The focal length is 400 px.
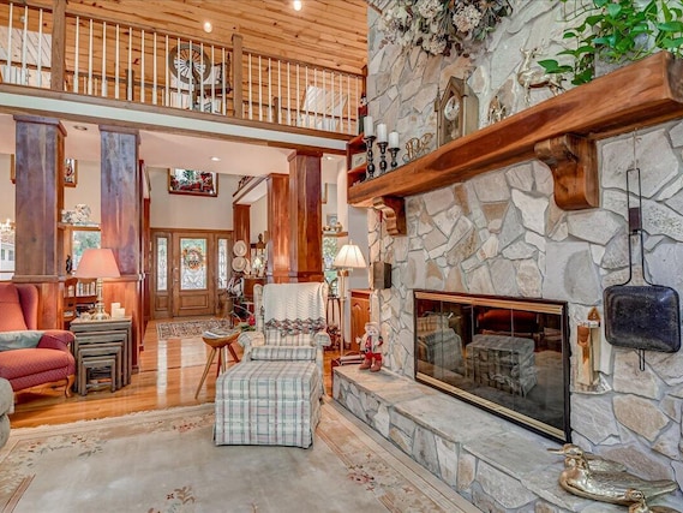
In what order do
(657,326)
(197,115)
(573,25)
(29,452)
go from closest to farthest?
(657,326), (573,25), (29,452), (197,115)

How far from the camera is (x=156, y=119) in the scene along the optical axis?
15.1 feet

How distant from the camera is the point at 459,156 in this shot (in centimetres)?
227

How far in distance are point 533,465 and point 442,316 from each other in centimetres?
121

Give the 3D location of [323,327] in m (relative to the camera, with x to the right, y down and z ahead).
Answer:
(-0.17, 0.65, 3.68)

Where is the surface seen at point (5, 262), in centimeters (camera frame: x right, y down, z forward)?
(-635, 11, 753)

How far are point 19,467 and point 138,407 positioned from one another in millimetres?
1055

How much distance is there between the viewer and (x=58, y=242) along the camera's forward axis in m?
4.22

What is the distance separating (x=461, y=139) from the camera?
2234 mm

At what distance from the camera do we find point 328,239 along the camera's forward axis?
8349 mm

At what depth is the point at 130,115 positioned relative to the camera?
4.47 metres

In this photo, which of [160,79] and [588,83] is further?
[160,79]

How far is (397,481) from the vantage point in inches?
87.7

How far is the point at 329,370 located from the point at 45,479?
2709mm

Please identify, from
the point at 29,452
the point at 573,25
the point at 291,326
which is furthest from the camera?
the point at 291,326

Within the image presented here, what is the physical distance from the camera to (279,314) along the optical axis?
11.9ft

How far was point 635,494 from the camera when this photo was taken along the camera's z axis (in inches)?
57.9

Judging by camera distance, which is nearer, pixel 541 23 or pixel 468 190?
pixel 541 23

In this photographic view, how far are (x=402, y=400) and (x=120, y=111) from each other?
4.20 m

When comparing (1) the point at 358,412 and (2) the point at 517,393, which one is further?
(1) the point at 358,412

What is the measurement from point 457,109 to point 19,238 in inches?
169

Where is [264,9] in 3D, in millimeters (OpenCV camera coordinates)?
(-1081, -3472, 5650)

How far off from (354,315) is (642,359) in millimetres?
3660
